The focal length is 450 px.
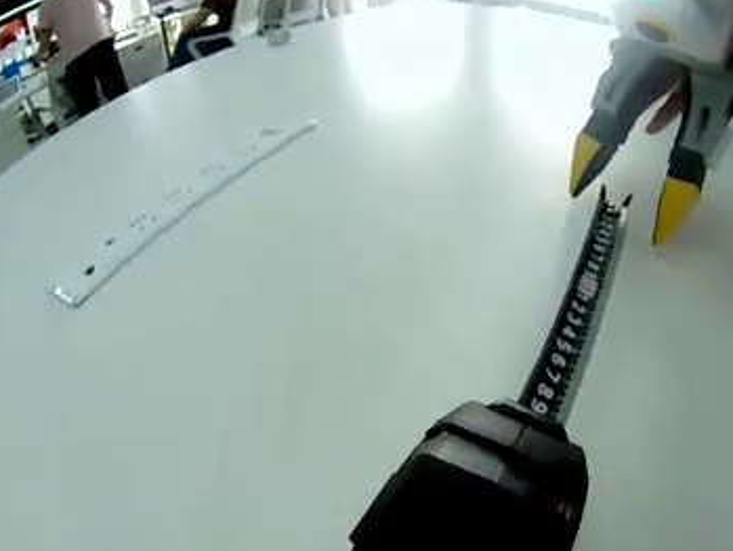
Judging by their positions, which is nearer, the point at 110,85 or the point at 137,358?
the point at 137,358

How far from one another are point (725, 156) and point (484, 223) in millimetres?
411

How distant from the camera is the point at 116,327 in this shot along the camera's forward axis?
0.817ft

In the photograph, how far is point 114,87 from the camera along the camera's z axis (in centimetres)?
233.8

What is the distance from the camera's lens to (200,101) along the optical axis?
60.0cm

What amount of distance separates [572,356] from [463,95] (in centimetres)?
41.2

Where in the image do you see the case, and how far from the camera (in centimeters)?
[458, 549], 7.1 centimeters

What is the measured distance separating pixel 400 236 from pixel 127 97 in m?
0.777

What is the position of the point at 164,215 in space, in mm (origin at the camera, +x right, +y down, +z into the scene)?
(-167, -54, 342)

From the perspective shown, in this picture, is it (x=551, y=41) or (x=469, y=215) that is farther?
(x=551, y=41)

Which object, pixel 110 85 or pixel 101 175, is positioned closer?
pixel 101 175

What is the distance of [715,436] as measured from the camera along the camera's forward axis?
156 mm

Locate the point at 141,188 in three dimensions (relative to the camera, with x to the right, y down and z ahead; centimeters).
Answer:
(-22.0, -9.2, 39.4)

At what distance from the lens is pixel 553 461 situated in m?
0.085

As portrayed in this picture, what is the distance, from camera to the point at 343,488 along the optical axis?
0.163 m

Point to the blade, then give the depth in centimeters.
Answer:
(572,318), 20.9 centimeters

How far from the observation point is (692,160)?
0.756ft

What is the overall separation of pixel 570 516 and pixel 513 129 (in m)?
0.417

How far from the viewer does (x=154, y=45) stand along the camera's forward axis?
2.703 metres
